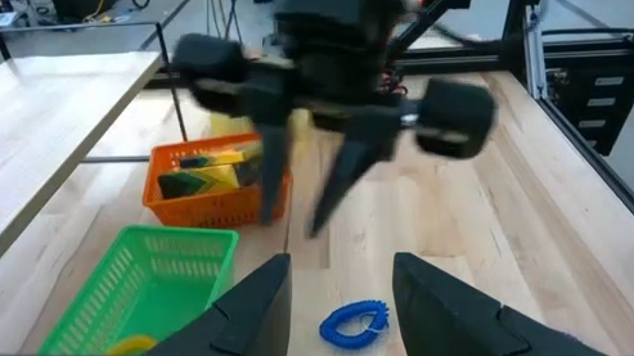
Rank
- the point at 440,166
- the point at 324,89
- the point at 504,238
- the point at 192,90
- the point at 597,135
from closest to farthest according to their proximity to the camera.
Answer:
the point at 324,89 → the point at 192,90 → the point at 504,238 → the point at 440,166 → the point at 597,135

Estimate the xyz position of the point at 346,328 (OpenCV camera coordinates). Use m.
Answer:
(0.025, 0.128, 0.350)

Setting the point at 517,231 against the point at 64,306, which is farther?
the point at 517,231

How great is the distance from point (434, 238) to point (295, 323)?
170 mm

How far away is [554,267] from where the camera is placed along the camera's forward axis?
392mm

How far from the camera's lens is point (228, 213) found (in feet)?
1.454

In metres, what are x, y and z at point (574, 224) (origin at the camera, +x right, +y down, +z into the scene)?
(0.269, 0.049, 0.438)

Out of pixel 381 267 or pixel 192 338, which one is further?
pixel 381 267

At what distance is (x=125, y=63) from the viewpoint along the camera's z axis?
1.534ft

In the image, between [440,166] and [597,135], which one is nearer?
[440,166]

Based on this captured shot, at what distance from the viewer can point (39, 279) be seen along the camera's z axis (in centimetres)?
40.7

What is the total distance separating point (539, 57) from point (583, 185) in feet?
0.948

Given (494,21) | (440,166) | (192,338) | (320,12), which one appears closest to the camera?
(192,338)

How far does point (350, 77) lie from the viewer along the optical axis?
24.1cm

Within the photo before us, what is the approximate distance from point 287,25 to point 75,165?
220 mm

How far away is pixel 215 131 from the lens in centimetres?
57.4

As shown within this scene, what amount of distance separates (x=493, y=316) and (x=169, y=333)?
0.338 m

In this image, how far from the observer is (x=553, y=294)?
36.8cm

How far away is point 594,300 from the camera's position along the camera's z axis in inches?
14.24

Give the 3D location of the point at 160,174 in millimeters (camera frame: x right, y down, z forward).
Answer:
(-173, -4, 455)

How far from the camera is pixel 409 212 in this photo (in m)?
0.464

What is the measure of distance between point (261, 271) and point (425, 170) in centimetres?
45.9

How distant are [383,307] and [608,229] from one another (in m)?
0.259
